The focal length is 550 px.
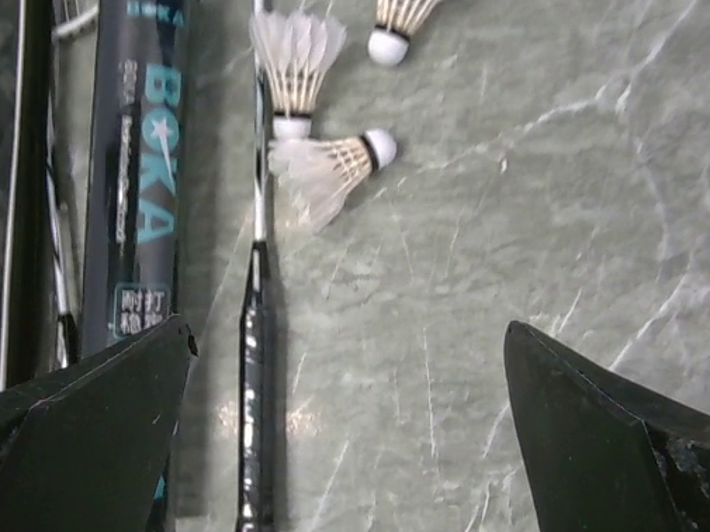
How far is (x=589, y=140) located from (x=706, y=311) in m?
0.14

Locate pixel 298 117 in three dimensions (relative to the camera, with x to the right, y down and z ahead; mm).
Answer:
(-38, -101, 376)

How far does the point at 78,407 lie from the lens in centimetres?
9.4

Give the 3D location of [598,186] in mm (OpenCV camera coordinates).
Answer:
(166, -54, 374)

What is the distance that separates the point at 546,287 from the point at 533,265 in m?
0.02

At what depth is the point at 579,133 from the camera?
0.38m

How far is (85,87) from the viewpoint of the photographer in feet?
1.40

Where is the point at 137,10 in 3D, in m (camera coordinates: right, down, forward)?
(-0.140, -0.164, 0.353)

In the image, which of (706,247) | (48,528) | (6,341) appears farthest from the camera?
(6,341)

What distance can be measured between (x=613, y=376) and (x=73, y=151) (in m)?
0.43

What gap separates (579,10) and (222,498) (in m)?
0.43

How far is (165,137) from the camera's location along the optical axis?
35.8cm

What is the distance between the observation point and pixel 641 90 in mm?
372

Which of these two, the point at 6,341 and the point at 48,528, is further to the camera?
the point at 6,341

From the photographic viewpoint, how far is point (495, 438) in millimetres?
377

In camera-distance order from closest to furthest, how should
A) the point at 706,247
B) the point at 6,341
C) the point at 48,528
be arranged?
the point at 48,528 < the point at 706,247 < the point at 6,341

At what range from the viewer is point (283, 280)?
39.9 centimetres

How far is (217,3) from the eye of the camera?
1.356ft

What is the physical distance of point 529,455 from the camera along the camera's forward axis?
0.13 m

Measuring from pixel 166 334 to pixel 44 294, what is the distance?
336mm

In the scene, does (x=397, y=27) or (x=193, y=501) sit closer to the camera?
(x=397, y=27)

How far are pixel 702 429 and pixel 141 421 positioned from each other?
10.4 centimetres

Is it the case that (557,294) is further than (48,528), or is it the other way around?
(557,294)
